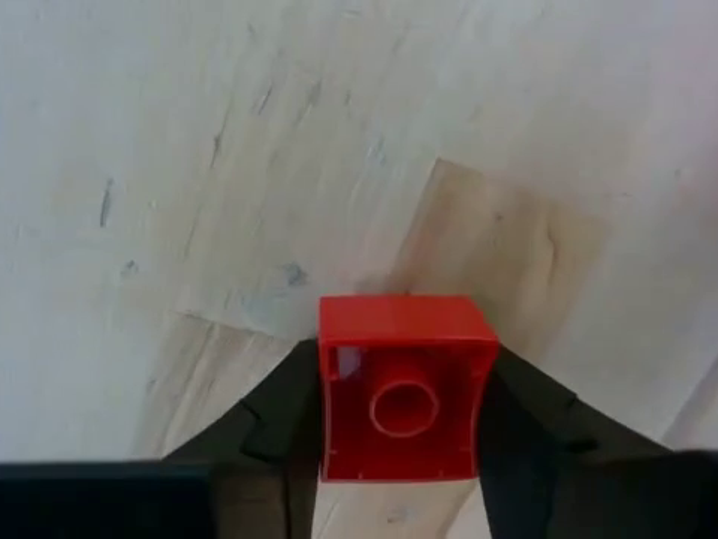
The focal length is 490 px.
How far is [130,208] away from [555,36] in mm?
87

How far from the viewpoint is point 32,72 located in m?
0.083

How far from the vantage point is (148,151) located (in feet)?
0.296

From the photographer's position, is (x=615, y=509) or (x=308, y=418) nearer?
(x=615, y=509)

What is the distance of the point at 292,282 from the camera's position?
103mm

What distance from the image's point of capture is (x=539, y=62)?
9.3cm

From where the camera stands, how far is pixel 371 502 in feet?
0.416

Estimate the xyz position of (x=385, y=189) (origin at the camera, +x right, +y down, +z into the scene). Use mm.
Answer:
(5, -16, 98)

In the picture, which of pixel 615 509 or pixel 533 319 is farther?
pixel 533 319

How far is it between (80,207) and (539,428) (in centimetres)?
8.9

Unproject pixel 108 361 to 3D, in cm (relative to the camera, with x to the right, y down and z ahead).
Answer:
(-5.5, 2.0, 10.4)

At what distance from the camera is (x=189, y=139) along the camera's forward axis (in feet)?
0.296

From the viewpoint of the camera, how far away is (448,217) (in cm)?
10.1

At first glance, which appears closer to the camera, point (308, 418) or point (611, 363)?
point (308, 418)

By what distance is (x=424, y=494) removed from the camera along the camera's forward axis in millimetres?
128

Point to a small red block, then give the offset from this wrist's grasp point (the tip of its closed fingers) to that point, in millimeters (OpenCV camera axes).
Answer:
(403, 385), offset (1, 1, -23)

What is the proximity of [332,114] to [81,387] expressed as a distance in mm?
81
